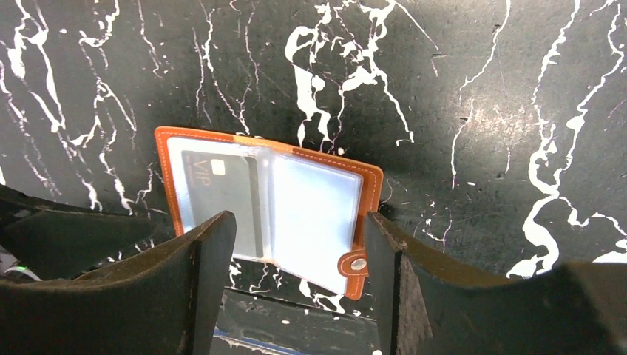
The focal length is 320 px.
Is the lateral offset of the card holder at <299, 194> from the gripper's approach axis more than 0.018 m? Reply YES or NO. YES
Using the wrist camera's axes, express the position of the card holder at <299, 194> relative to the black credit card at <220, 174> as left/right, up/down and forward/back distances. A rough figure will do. right 0.05 m, then down 0.01 m, then back 0.02 m
